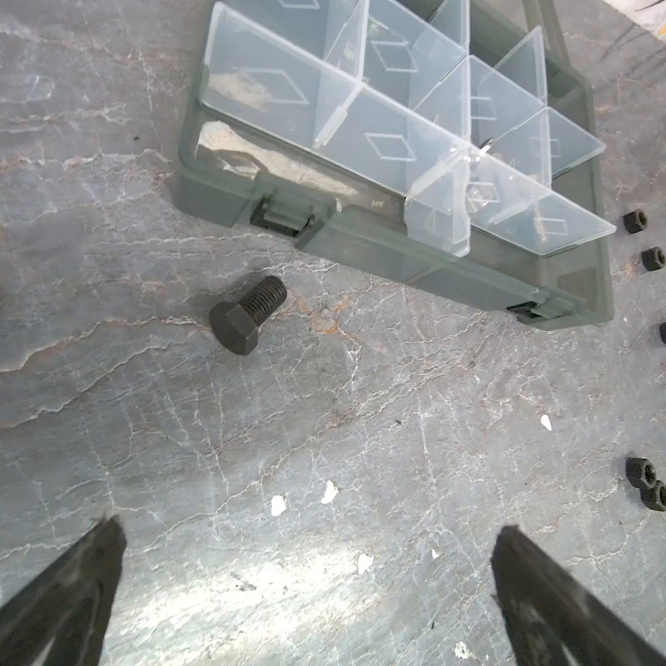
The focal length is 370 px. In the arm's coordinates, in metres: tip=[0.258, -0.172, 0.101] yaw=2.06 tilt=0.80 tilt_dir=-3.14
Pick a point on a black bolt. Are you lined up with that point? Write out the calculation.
Black bolt: at (237, 320)
Where the gripper would land if lowered straight down: (216, 486)
Error right in the image ≈ 0.000 m
Error up in the image ≈ 0.070 m
Image right, in the arm's axes = (cos(yaw), sin(yaw)) = (cos(2.06), sin(2.06)) = (-0.470, 0.883)
Image up, in the arm's axes = (-sin(yaw), cos(yaw)) = (-0.883, -0.470)
Move = error right × image right + error up × image up = 0.000 × (-0.470, 0.883) + 0.070 × (-0.883, -0.470) = (-0.062, -0.033) m
New position = tip + move = (0.258, -0.172) + (-0.062, -0.033) = (0.196, -0.205) m
Length of the move = √((-0.062)² + (-0.033)²) = 0.070 m
Lined up (within 0.02 m)? 0.070 ≥ 0.02, so no
